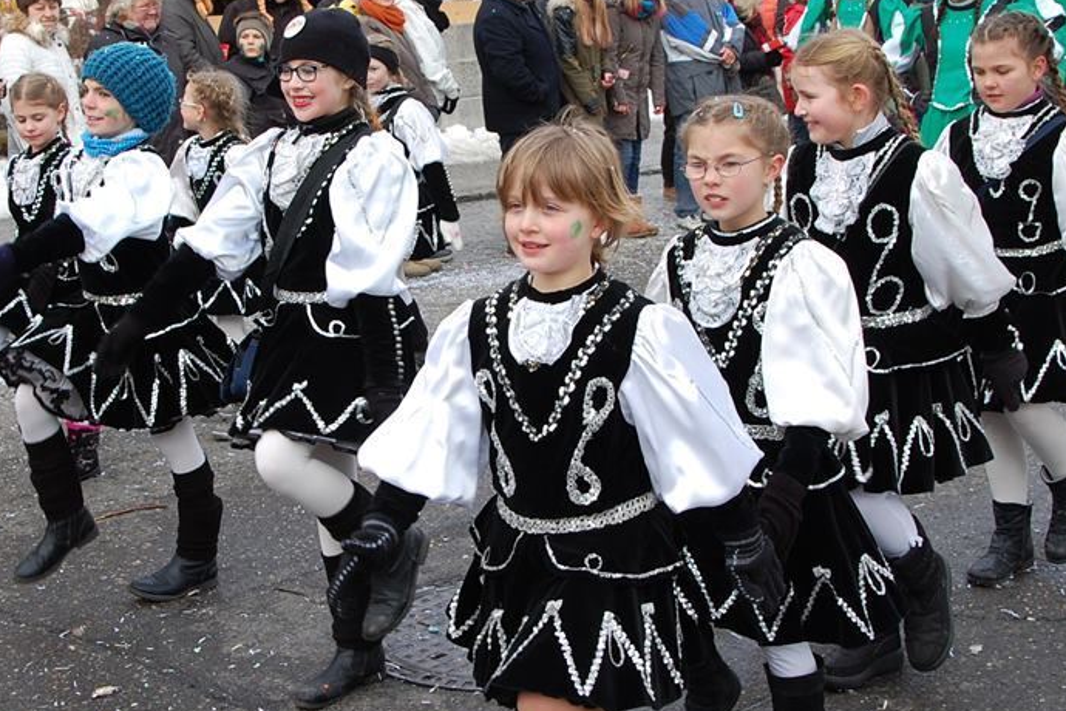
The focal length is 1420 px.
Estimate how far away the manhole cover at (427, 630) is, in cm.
413.7
